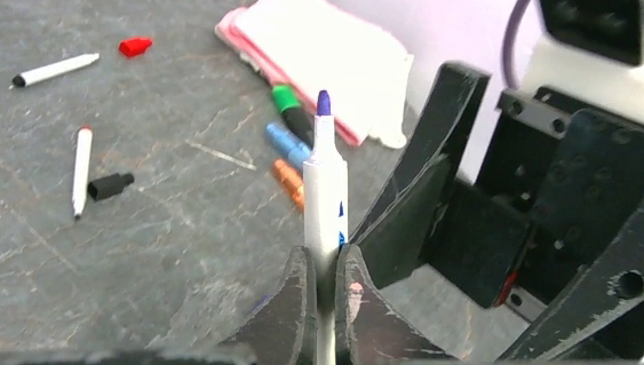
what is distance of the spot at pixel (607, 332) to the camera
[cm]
17.0 cm.
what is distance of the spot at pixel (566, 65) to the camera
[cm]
19.3 cm.
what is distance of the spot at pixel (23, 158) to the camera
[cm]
35.6 cm.
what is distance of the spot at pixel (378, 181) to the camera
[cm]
57.2 cm.
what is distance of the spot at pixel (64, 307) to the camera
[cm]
30.5 cm.
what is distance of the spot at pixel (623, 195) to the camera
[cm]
17.2 cm.
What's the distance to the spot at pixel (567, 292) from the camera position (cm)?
15.5 cm.
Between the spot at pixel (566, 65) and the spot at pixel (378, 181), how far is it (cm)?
38.3 cm.
